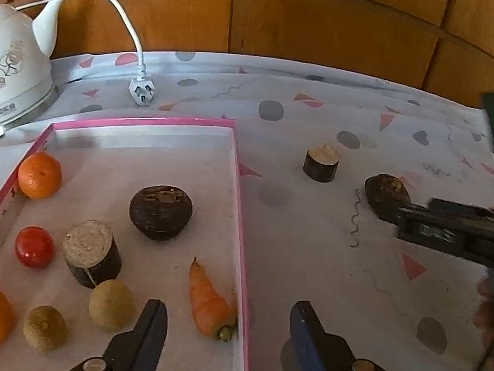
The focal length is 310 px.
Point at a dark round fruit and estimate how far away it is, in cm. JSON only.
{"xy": [161, 209], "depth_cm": 19.7}
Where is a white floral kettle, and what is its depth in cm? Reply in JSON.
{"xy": [1, 79], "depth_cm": 26.3}
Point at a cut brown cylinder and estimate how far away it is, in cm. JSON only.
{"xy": [89, 250], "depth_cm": 16.7}
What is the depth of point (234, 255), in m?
0.200
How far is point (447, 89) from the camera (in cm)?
46.7
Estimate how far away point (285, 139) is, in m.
0.321
